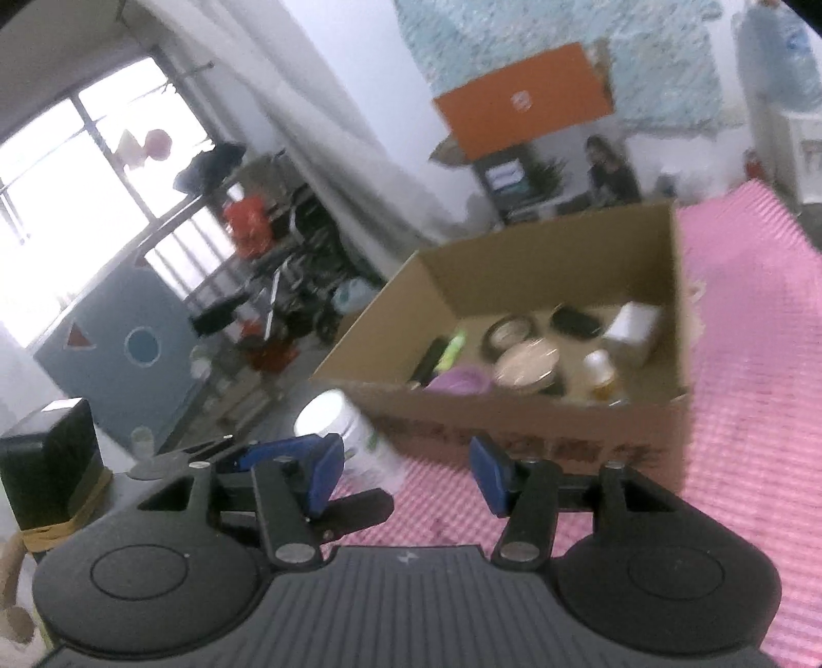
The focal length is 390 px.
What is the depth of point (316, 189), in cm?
135.1
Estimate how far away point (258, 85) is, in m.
0.95
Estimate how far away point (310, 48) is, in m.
0.98
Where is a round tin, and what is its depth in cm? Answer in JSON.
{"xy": [525, 362], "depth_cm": 31.8}
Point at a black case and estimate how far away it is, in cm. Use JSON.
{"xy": [575, 321], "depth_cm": 36.3}
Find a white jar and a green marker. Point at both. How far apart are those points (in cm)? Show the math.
White jar: pixel (354, 441), depth ≈ 30.7 cm
Green marker: pixel (453, 350), depth ≈ 44.1 cm
Gap in the image plane ≈ 12.2 cm
Depth gap = 44.1 - 30.7 = 13.4 cm
Total distance = √(gap in the image plane² + depth gap²) = √(12.2² + 13.4²) = 18.1 cm
